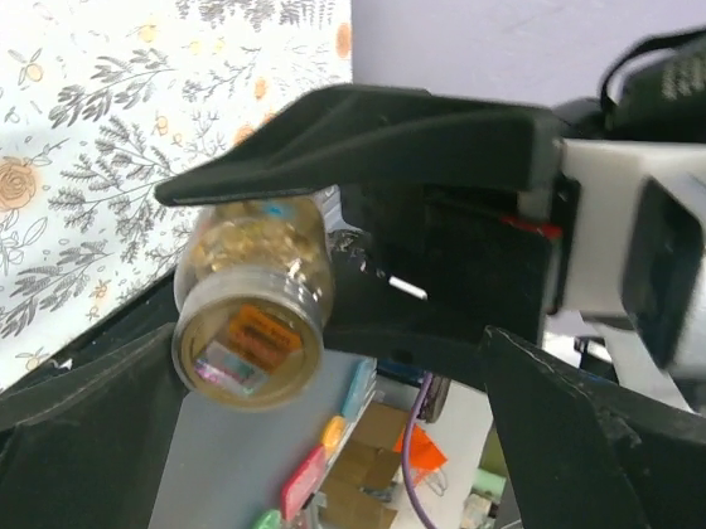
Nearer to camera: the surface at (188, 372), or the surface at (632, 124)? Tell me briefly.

The surface at (188, 372), by the look of it.

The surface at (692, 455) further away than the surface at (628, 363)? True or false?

false

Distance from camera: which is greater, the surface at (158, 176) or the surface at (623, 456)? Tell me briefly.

I think the surface at (158, 176).

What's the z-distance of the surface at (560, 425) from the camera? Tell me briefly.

Around 9.7 cm.

